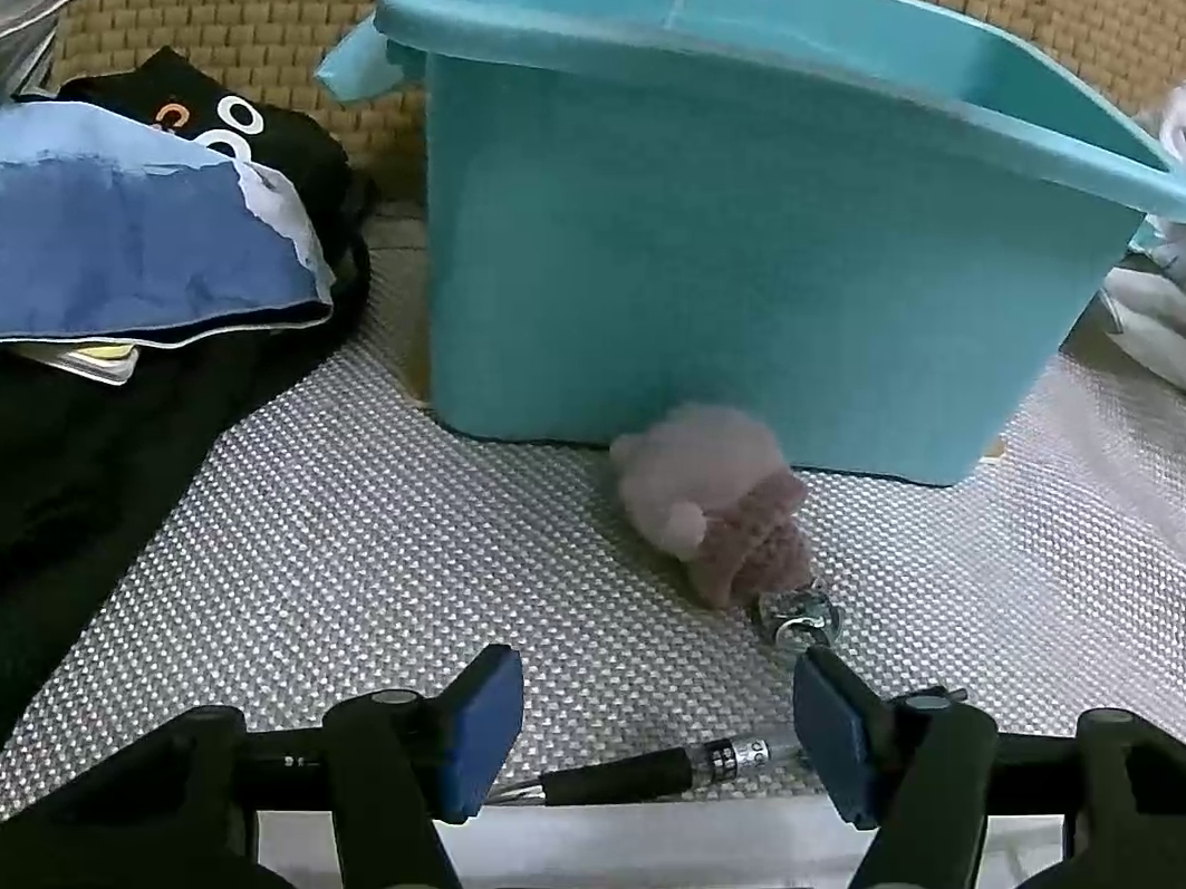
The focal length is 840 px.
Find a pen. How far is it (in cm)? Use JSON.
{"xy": [688, 767], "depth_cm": 19.8}
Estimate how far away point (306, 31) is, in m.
0.378
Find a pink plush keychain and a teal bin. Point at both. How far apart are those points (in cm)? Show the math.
Pink plush keychain: at (707, 485), depth ~ 23.4 cm
Teal bin: at (831, 209), depth ~ 22.4 cm
Difference across the image ~ 8.5 cm
Depth difference = 23.4 - 22.4 = 1.0 cm
Distance = sqrt(difference across the image**2 + depth difference**2) = sqrt(8.5**2 + 1.0**2) = 8.6 cm
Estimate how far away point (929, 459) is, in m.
0.309
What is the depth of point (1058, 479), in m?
0.339
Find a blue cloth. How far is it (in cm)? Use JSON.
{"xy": [99, 224], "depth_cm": 24.2}
